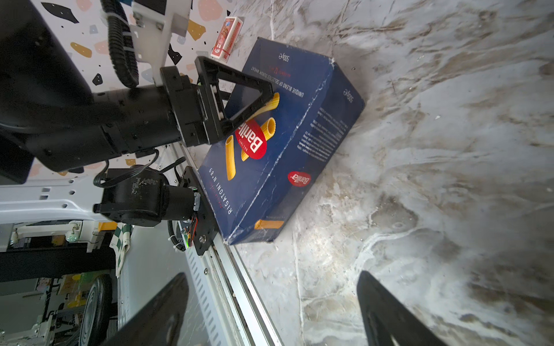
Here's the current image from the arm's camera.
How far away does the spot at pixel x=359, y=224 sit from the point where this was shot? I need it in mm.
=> 189mm
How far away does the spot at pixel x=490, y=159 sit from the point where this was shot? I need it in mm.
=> 138mm
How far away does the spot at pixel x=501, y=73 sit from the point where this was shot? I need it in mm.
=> 142mm
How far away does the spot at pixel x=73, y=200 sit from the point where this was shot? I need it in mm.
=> 273mm
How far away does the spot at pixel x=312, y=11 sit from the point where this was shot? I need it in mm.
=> 288mm
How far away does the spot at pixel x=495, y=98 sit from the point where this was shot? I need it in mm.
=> 142mm
